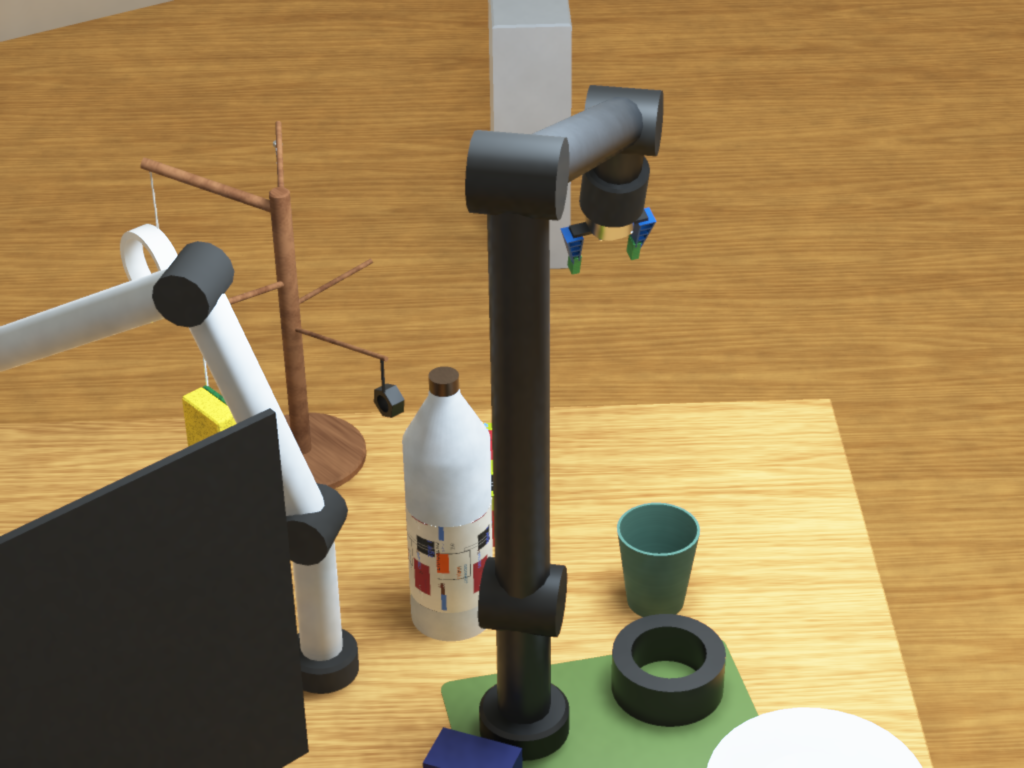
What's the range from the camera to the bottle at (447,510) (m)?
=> 2.04
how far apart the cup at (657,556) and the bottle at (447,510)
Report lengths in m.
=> 0.23
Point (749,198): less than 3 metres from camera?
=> No
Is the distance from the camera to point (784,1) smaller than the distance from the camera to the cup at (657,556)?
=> No
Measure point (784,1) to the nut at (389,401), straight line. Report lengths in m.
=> 3.06
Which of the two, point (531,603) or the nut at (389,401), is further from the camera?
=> nut at (389,401)
